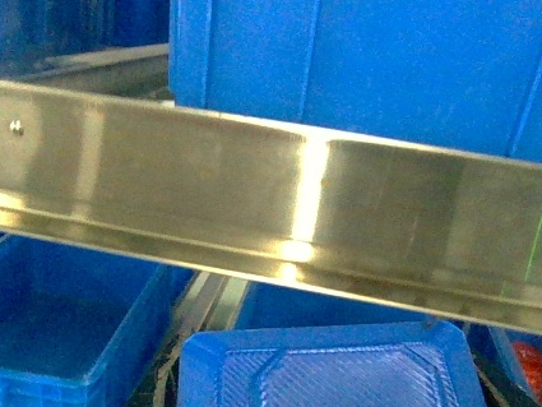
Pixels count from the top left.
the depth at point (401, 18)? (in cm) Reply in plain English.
Around 31.2 cm.
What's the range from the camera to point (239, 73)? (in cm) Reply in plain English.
It's roughly 33.4 cm from the lens.
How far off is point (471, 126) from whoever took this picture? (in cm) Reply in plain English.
Around 32.8 cm.
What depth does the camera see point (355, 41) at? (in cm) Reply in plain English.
Depth: 32.0 cm.
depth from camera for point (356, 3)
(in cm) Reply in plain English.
It's 31.2 cm away.
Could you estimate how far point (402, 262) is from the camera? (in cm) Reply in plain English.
Close to 30.7 cm.
